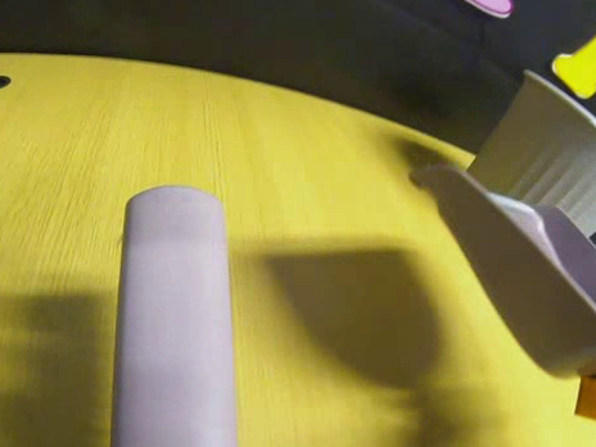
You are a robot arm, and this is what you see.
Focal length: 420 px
### The lilac broom located at column 171, row 347 and the spot at pixel column 3, row 379: which is further from the camera? Answer in a sentence.
Of the lilac broom located at column 171, row 347 and the spot at pixel column 3, row 379, the more remote from the camera is the spot at pixel column 3, row 379.

### How far into the scene is the spot at pixel column 387, row 281, counting from the camera (cm)? Answer in a sentence.
The camera is separated from the spot at pixel column 387, row 281 by 35.2 centimeters.

### What distance is the spot at pixel column 197, row 256 from the camera at (cm)? Answer in a sentence.
The camera's distance to the spot at pixel column 197, row 256 comes out to 12.6 centimeters.

### Give me the range from the camera to the spot at pixel column 325, row 262. Use cm. Answer in a sentence.
From where the picture was taken, the spot at pixel column 325, row 262 is about 33.6 centimeters away.

### The spot at pixel column 376, row 144 vs the spot at pixel column 190, row 368: is the first one farther from the camera?
yes

### The lilac broom located at column 171, row 347 to the spot at pixel column 197, row 256, how far (cm)? Answer in a sentence.
The real-world distance between the lilac broom located at column 171, row 347 and the spot at pixel column 197, row 256 is approximately 3.5 centimeters.

### Give me the depth of the spot at pixel column 71, row 130. Use cm. Answer in a sentence.
Measured from the camera, the spot at pixel column 71, row 130 is 34.1 centimeters away.

